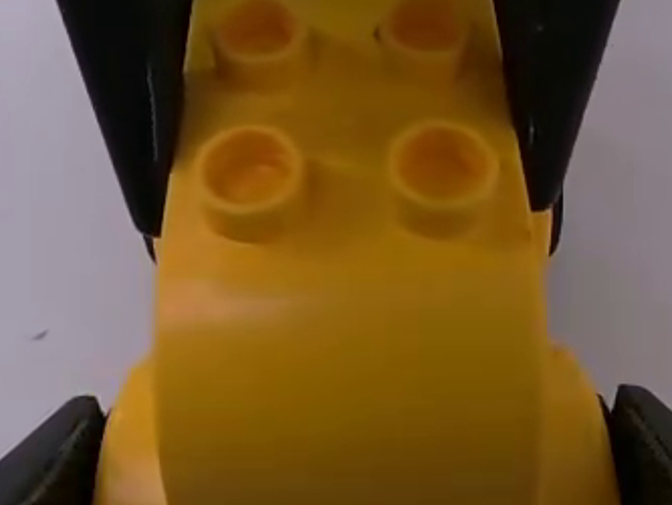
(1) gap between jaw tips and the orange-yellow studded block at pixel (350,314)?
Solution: 3.2 cm.
